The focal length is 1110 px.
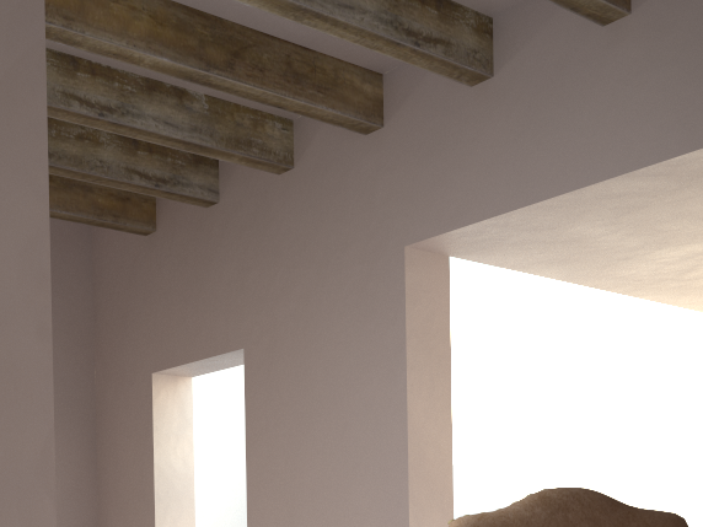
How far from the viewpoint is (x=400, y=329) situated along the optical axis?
4.22 metres

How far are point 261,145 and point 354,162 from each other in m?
0.43

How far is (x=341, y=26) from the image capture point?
12.1 feet

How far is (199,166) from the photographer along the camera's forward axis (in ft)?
17.1

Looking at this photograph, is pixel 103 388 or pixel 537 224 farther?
pixel 103 388

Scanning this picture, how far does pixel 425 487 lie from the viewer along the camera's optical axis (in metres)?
4.11

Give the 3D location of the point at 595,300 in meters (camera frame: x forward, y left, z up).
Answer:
(7.22, -1.51, -0.24)

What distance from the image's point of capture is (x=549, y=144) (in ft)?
12.6

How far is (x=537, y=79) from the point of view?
3.93 meters

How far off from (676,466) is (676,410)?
322mm

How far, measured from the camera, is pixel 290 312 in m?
4.74

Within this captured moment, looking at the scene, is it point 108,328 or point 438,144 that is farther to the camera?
point 108,328

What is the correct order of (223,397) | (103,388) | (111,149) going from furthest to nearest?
(223,397) > (103,388) > (111,149)

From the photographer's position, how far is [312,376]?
15.0ft

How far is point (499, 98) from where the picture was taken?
159 inches

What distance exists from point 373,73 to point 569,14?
856mm

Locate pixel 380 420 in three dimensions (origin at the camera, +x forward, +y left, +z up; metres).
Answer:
(4.23, -0.11, -0.58)

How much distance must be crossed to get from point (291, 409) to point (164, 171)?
1207mm

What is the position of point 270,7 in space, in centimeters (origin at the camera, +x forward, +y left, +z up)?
(356, 24, 71)

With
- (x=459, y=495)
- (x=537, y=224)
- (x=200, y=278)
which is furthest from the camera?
(x=459, y=495)

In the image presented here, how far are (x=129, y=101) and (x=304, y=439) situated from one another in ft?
4.69

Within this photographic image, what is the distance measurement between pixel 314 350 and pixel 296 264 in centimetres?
38

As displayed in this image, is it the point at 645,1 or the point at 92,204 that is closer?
the point at 645,1
